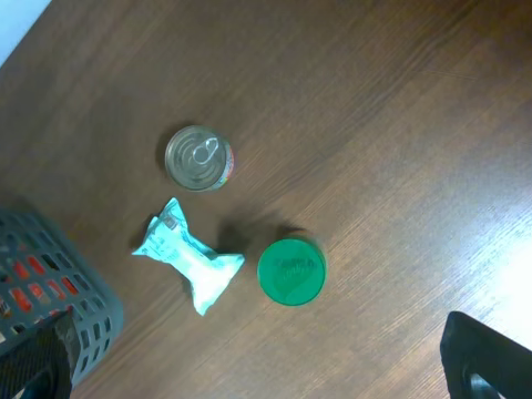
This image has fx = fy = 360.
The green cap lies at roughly 34.6 centimetres from the camera.
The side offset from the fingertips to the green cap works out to 2.9 centimetres to the right.
